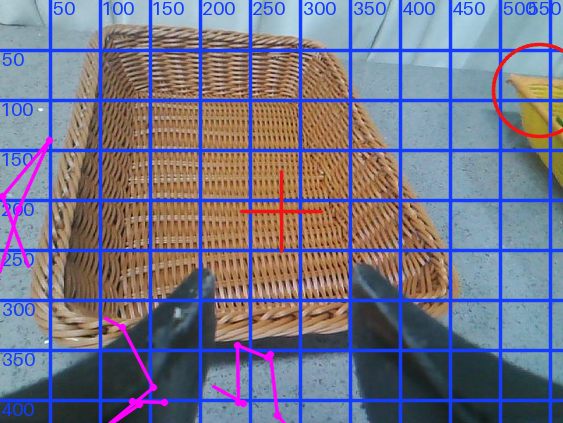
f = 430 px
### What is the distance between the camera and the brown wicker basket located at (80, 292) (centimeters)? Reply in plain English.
Depth: 23.4 cm.

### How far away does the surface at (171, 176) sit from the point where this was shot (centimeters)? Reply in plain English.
Estimated at 36.0 cm.

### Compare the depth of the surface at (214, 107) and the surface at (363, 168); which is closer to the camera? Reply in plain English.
Going with the surface at (363, 168).

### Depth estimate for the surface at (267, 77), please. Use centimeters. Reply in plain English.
It's 47.4 cm away.

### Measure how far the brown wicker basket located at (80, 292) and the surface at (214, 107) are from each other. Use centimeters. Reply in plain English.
approx 25.4 cm

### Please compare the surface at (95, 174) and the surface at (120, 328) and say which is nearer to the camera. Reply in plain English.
The surface at (120, 328), it seems.

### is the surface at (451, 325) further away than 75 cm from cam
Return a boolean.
False

